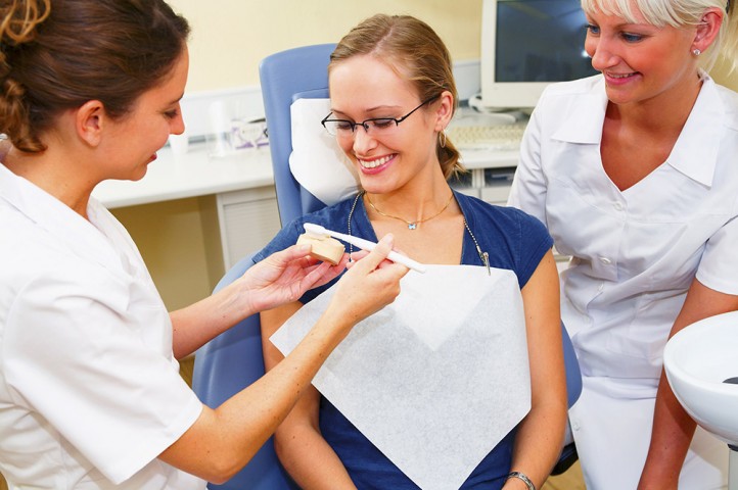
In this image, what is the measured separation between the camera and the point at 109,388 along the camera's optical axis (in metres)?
0.93

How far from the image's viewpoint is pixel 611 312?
5.25ft

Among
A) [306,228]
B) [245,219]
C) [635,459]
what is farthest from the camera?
[245,219]

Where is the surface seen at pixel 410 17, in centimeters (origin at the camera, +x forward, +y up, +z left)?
(143, 41, -7)

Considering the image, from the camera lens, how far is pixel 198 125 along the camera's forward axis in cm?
282

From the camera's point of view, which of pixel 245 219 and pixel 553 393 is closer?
pixel 553 393

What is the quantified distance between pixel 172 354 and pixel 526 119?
2009 millimetres

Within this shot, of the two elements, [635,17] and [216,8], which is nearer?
[635,17]

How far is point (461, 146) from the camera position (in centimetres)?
253

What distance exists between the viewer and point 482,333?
135cm

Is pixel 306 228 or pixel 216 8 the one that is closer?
pixel 306 228

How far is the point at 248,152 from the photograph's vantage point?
2648mm

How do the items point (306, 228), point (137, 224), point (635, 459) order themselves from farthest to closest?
point (137, 224) → point (635, 459) → point (306, 228)

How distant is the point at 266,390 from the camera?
1.06 metres

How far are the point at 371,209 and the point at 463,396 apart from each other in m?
0.38

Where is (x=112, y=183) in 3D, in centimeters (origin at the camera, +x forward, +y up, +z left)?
(236, 18, 76)

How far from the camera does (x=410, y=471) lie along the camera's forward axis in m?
1.32

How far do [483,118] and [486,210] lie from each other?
149cm

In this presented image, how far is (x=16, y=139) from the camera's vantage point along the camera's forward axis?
3.10 ft

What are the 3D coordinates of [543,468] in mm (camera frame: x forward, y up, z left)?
(1329, -372, -290)

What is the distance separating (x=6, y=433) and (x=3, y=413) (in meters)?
0.03

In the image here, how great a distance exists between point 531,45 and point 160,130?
186cm

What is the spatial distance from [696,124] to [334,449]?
0.87 meters
